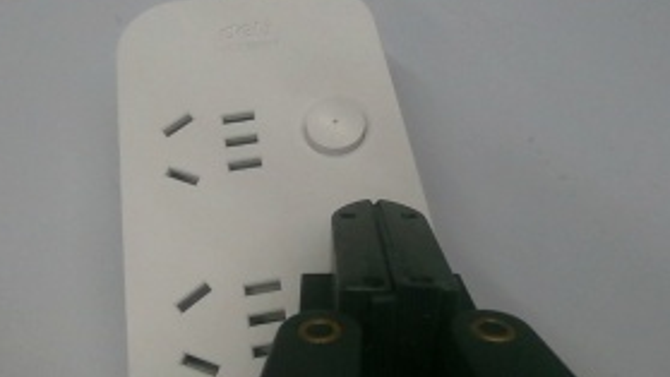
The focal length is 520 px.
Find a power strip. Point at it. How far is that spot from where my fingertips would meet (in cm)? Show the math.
Where the fingertips would meet: at (357, 243), depth ≈ 11.2 cm
Power strip: at (265, 140), depth ≈ 11.9 cm
Forward = object depth − fingertip depth = 11.9 − 11.2 = 0.7 cm
Right of the fingertips ≈ -2.0 cm
Down from the fingertips ≈ -2.3 cm
Distance = √(forward² + right² + down²) = √(0.7² + (-2.0)² + (-2.3)²) = 3.1 cm
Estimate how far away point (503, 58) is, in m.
0.169
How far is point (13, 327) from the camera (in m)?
0.133
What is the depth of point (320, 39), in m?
0.131
